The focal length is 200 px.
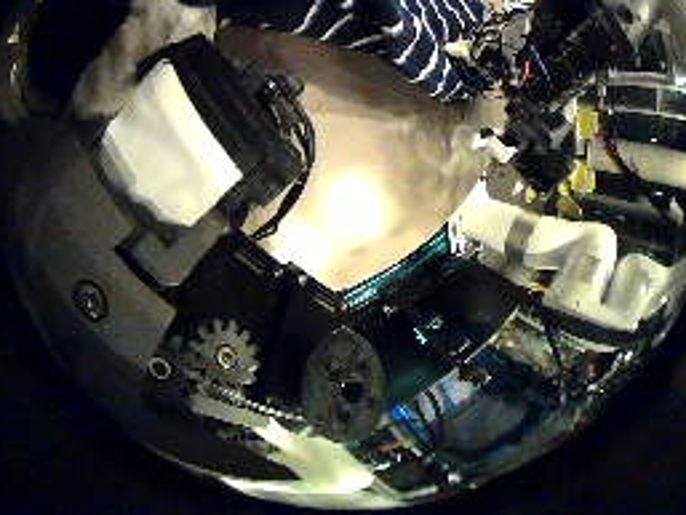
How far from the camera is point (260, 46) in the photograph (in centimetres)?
9.8

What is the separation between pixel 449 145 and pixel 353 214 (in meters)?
0.166

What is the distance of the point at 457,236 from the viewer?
42.3cm

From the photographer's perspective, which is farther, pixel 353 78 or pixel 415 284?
pixel 415 284

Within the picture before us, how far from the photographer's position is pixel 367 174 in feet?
0.680

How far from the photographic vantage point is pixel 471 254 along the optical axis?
470 millimetres

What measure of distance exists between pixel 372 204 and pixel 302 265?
0.107 m

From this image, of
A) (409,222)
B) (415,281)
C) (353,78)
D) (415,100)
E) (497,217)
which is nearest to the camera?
(353,78)

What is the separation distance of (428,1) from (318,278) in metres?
0.383

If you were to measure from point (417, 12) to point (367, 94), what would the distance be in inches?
5.27

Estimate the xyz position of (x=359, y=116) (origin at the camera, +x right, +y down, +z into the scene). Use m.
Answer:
(0.016, -0.136, 0.166)

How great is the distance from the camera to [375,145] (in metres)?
0.190

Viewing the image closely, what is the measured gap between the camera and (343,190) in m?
0.208

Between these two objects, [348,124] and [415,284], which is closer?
[348,124]

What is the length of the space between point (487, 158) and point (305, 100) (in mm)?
317

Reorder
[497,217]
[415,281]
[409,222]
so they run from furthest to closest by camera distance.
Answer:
[415,281] > [497,217] > [409,222]

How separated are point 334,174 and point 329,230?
0.210ft

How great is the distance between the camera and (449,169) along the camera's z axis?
24.9 centimetres

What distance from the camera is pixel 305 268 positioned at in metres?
0.250

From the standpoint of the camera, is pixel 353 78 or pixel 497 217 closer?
pixel 353 78

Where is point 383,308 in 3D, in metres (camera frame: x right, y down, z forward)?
(0.076, 0.104, 0.429)

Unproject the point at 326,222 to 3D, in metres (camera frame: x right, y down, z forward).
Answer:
(-0.017, -0.037, 0.224)

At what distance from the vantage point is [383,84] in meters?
0.151
